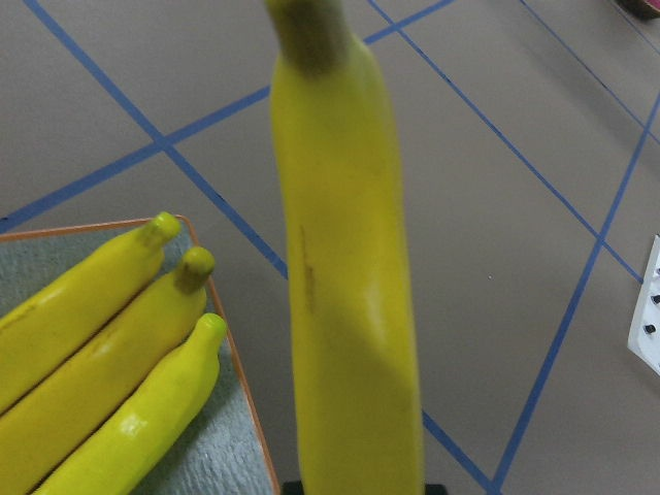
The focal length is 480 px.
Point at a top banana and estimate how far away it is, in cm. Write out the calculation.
Pixel: (358, 409)
Edge pixels: (288, 251), (405, 242)
Size in pixels = sqrt((405 - 288)^2 + (251 - 242)^2) = 117 px
True size ≈ 3.1 cm
Distance from the camera = focal length * true size / size in pixels = 480 * 3.1 / 117 = 12.7 cm
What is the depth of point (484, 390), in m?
0.44
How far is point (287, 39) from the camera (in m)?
0.11
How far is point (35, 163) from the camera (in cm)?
35.2
